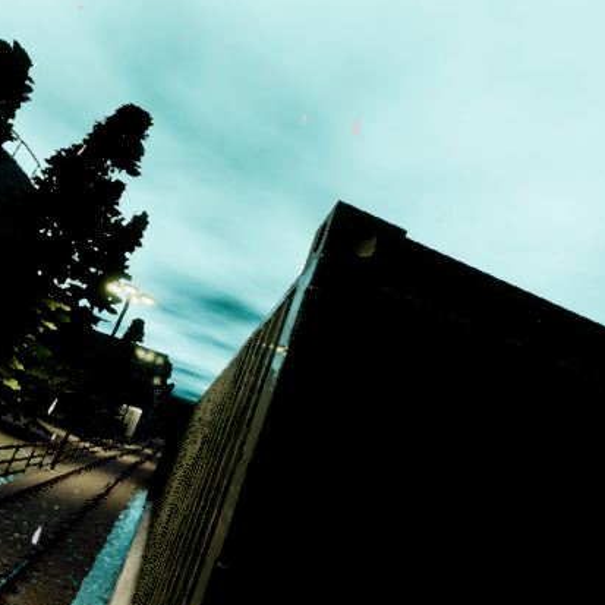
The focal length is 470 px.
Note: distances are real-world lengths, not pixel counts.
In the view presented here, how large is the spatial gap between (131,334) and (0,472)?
37.4 metres

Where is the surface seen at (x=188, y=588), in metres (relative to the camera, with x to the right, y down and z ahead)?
(-0.41, 1.00, 1.61)

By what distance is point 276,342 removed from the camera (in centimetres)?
186

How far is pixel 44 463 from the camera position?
23.7m

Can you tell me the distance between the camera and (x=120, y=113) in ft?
84.3

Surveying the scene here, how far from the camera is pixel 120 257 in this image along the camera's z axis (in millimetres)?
33090

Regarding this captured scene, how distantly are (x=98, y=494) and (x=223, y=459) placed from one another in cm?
2167

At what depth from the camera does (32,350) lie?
77.6 ft

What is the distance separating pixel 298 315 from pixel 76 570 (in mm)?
12130

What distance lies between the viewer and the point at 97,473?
27.0 meters

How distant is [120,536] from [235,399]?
14820mm

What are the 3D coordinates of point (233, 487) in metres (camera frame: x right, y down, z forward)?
(-0.18, 0.48, 1.21)

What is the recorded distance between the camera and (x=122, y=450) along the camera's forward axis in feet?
174

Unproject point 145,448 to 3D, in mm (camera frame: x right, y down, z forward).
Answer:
(-24076, 22423, 71136)

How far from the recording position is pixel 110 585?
1007 cm

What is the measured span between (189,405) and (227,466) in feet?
41.4

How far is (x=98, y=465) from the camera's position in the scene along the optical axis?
31.1m
